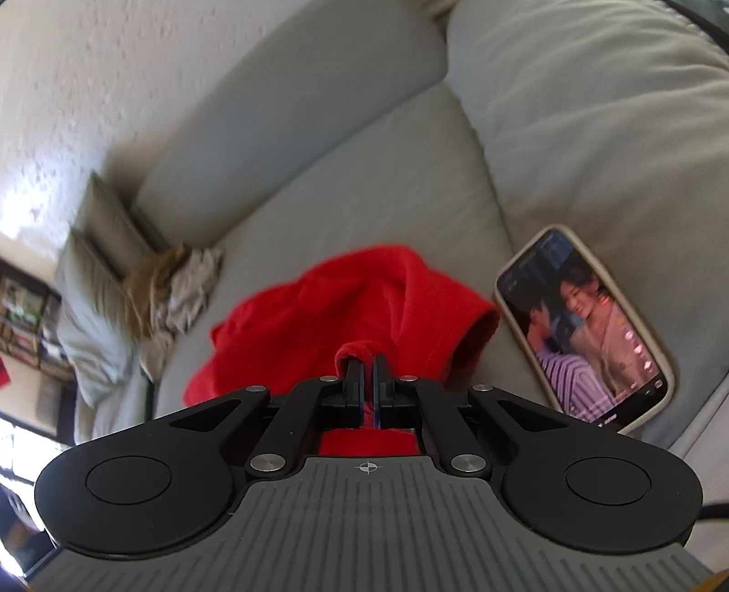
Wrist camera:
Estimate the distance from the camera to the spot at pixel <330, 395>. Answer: 10cm.
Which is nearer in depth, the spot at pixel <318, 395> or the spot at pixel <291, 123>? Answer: The spot at pixel <318, 395>.
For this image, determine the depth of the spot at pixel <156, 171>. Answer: 71cm.
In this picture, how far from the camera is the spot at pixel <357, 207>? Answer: 46cm.
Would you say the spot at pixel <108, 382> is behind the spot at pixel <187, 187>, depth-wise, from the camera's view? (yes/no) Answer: Yes.
